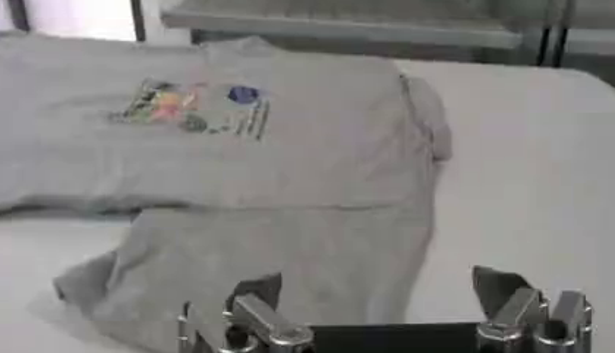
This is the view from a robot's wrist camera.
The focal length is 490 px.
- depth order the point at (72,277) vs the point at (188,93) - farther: point at (188,93)
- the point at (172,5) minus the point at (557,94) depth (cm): 69
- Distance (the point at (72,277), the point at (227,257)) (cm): 8
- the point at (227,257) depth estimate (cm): 30
